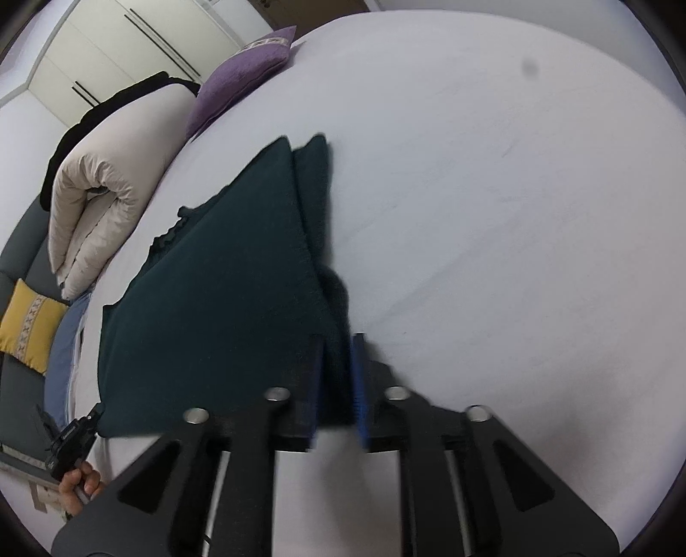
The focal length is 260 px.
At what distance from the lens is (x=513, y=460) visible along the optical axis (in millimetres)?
45

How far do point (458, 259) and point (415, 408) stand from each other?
0.09 metres

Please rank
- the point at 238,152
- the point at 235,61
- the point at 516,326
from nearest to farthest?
the point at 516,326 → the point at 238,152 → the point at 235,61

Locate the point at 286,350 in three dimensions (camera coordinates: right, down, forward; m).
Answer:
(-0.028, 0.041, 0.146)

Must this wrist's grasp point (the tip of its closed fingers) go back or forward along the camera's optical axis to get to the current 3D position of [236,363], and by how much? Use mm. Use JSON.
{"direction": "forward", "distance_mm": 32}

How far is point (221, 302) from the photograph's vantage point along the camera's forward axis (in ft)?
0.64

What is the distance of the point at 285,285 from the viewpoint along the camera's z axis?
0.17m

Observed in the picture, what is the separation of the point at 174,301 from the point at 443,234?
24.9cm

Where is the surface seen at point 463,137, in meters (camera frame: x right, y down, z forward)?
(0.095, -0.105, 0.160)

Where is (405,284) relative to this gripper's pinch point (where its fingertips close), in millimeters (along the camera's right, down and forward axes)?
(36, -34, 10)

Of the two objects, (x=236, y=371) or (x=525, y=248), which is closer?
(x=525, y=248)

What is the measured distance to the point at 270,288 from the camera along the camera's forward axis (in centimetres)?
17.1

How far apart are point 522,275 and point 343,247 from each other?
0.358 ft

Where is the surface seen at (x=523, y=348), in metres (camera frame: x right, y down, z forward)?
(0.084, 0.031, 0.094)

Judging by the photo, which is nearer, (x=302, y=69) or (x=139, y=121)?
(x=302, y=69)

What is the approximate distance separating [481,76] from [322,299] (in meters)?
0.26

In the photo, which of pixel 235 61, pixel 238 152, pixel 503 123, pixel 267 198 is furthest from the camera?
pixel 235 61

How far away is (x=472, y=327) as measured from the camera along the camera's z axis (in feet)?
0.36

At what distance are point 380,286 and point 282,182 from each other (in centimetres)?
13.7

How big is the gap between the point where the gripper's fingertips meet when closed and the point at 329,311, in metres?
0.02

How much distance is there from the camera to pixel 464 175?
147 millimetres

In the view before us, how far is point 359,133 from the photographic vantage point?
0.23 meters

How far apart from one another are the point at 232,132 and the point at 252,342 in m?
0.50

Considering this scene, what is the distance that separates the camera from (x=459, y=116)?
17.0 centimetres

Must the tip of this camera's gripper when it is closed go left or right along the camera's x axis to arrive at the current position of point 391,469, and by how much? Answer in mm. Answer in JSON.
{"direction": "right", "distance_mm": 25}

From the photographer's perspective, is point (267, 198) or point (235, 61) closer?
point (267, 198)

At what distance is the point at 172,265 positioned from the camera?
272 mm
